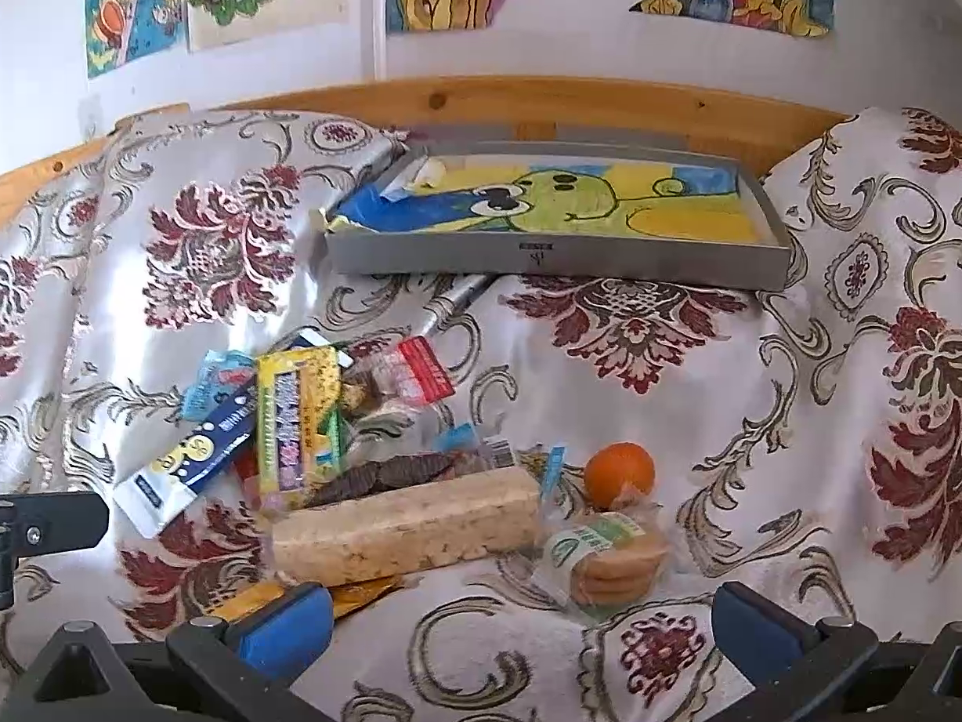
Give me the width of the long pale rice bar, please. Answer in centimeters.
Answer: Approximately 3.9 centimetres
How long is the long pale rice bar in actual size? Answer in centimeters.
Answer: Approximately 12.4 centimetres
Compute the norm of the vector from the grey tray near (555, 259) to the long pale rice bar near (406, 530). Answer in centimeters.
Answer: Approximately 23.7 centimetres
